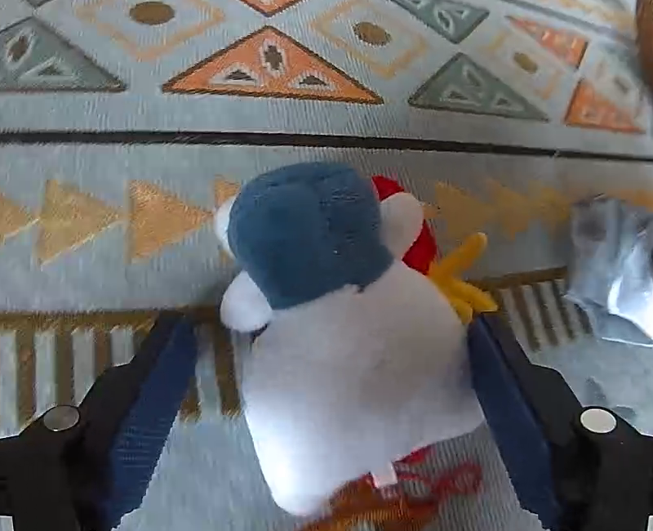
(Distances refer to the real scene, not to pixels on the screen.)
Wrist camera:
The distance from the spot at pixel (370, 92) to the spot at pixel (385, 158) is 1.3 inches.
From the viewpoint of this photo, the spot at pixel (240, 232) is 4.3 inches away.
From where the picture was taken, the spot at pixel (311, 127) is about 6.9 inches away.
